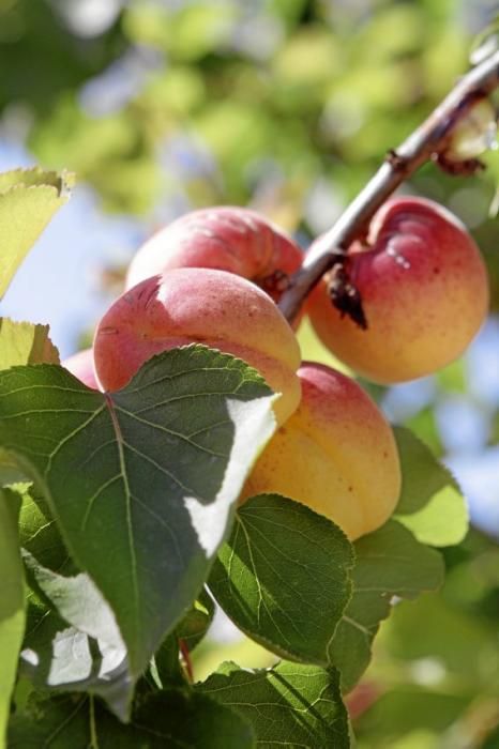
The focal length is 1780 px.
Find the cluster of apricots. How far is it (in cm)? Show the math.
Pixel: (251, 325)
Edge pixels: (109, 309), (459, 354)
Size in the image = sqrt((459 - 109)^2 + (354 - 309)^2) = 353 px
Physical size: about 9.5 cm
Distance from the camera = focal length * physical size / size in the image = 1780 * 9.5 / 353 = 47.9 cm
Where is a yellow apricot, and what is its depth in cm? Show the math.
Pixel: (198, 323)
Edge pixels: (102, 319), (297, 342)
Size in the image = sqrt((297 - 102)^2 + (342 - 319)^2) = 196 px
Physical size: about 4.9 cm
Distance from the camera = focal length * physical size / size in the image = 1780 * 4.9 / 196 = 44.5 cm
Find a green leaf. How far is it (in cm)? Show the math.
Pixel: (144, 725)
Edge pixels: (11, 723), (248, 723)
Size in the image = 248 - 11 = 237 px
Physical size: about 5.3 cm
Distance from the camera = focal length * physical size / size in the image = 1780 * 5.3 / 237 = 39.8 cm
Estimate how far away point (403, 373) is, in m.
0.537
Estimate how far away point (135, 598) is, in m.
0.360
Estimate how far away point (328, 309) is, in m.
0.527
